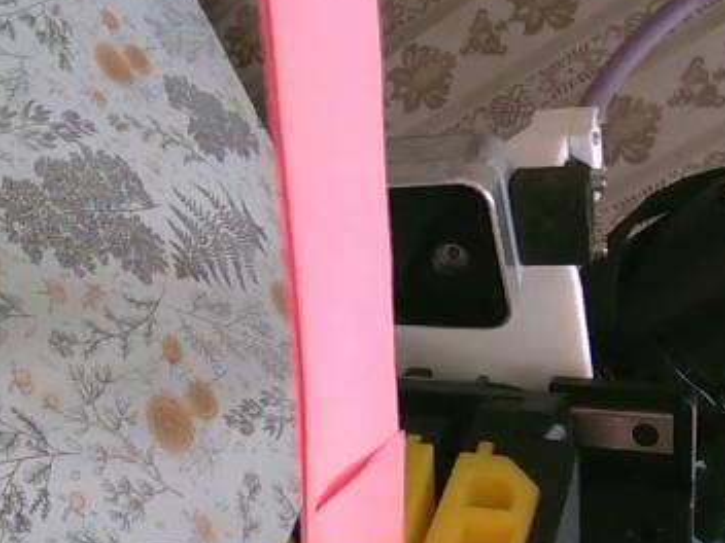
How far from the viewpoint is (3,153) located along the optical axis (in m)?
0.474

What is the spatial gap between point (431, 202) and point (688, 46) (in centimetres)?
63.5

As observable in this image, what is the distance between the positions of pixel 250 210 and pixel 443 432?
54.7 centimetres

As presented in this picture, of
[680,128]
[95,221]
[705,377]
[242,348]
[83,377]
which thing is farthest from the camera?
[680,128]

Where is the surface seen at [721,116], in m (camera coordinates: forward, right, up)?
(0.721, 0.310, 0.134)

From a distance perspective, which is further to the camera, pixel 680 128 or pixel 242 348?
pixel 680 128

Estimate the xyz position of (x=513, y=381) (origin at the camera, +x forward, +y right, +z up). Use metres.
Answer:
(0.211, 0.039, -0.029)

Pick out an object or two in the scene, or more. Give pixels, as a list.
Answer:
- paper (322, 177)

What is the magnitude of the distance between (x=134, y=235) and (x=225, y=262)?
102mm

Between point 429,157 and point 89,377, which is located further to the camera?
point 89,377

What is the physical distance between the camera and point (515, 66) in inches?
30.41

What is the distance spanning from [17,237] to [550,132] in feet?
1.165

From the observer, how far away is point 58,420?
1.349 ft

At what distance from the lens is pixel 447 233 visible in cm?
18.1

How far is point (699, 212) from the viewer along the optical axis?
0.841ft

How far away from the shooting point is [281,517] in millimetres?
538

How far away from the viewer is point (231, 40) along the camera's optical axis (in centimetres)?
88.1

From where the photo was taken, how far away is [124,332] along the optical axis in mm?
491
